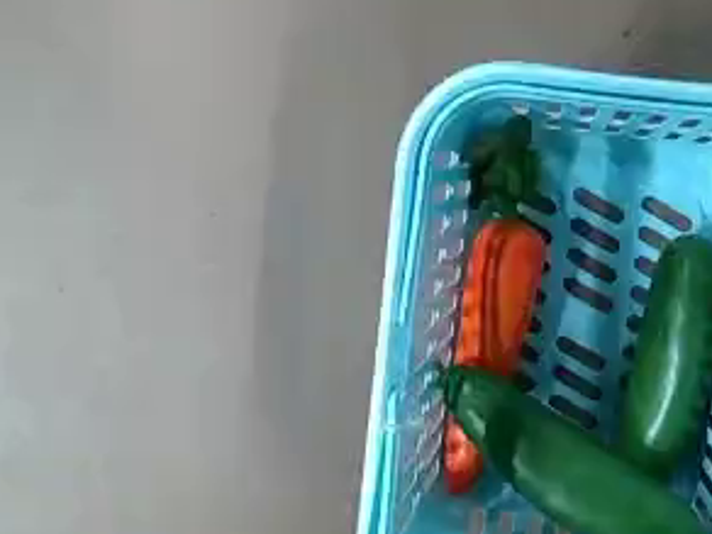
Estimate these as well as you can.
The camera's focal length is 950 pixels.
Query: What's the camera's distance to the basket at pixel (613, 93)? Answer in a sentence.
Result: Its depth is about 40.0 cm.
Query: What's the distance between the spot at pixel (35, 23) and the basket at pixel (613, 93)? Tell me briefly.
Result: About 38.5 cm.
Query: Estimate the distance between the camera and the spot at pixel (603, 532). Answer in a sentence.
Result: I'd say 49.7 cm.
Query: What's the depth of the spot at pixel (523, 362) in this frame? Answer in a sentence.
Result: The camera is 57.2 cm from the spot at pixel (523, 362).
